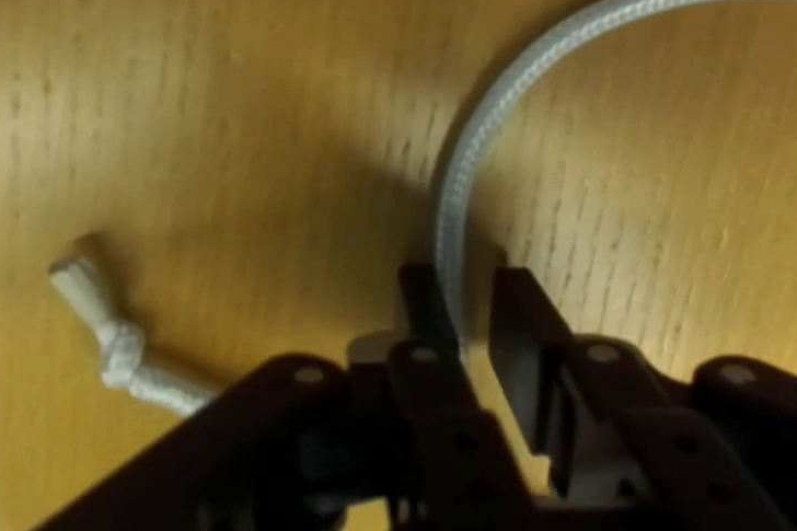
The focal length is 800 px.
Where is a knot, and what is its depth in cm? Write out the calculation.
Position in the image: (118, 334)
Edge pixels: (118, 318), (126, 387)
Apparent size = √((126 − 118)² + (387 − 318)²) = 69 px
Real size ≈ 1.4 cm
Depth = focal length × real size ÷ apparent size = 800 × 1.4 ÷ 69 = 16.2 cm
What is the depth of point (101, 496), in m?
0.094
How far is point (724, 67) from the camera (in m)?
0.163
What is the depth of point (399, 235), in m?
0.163
